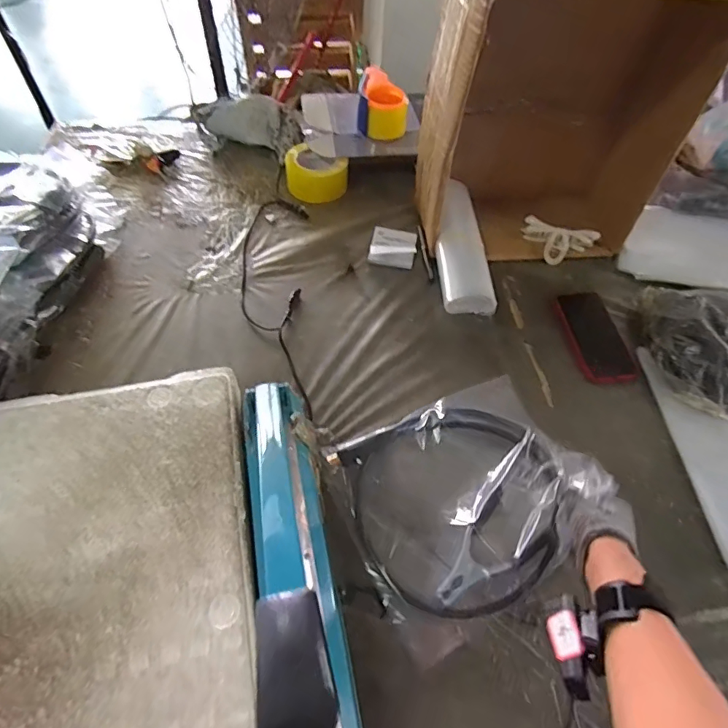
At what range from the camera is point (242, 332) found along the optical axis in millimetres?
716

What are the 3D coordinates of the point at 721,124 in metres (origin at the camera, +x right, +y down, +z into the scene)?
(0.683, -0.457, 0.911)

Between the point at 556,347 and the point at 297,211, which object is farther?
the point at 297,211

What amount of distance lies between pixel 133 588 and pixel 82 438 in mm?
186

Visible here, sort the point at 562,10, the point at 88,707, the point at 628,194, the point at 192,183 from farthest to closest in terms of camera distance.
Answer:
the point at 192,183
the point at 628,194
the point at 562,10
the point at 88,707

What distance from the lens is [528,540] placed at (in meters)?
0.516

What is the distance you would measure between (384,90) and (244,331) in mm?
547

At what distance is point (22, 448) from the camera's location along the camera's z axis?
53.3 centimetres

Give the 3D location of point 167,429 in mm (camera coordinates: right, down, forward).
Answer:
(-229, 76, 556)

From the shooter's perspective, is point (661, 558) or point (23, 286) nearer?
point (661, 558)

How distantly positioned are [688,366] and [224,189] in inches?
33.17

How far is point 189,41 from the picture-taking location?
1.189m

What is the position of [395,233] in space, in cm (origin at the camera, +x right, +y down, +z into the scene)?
(5.7, -23.4, 85.8)

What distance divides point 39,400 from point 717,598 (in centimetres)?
81.4

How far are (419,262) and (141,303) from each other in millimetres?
453

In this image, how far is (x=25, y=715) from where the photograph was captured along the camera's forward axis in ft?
1.296

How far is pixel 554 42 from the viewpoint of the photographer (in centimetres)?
75.4

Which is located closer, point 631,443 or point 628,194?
point 631,443

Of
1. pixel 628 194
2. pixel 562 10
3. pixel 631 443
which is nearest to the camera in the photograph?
pixel 631 443

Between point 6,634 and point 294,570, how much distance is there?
0.260 m

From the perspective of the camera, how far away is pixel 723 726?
0.858 ft

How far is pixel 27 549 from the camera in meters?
0.466

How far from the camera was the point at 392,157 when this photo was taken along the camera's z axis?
3.109 ft
